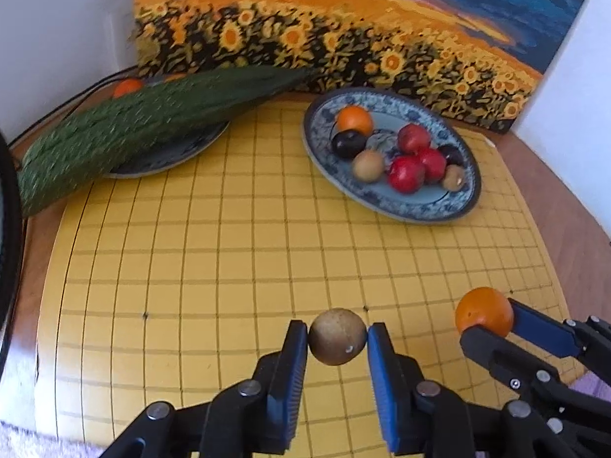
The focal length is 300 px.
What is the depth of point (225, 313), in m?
0.173
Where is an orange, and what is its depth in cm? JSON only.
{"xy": [482, 306], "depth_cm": 14.0}
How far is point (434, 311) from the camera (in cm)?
20.7
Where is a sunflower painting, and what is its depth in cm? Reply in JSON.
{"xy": [452, 12], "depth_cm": 22.6}
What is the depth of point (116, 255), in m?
0.169
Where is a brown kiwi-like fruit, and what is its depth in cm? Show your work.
Pixel: (337, 333)
Edge pixels: (325, 312), (349, 360)
Apparent size = √((349 - 325)² + (360 - 312)²) = 54 px
Physical size ≈ 2.2 cm
Distance = focal length × physical size / apparent size = 300 × 2.2 / 54 = 12.2 cm
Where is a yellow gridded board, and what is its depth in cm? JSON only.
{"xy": [180, 275], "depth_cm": 17.6}
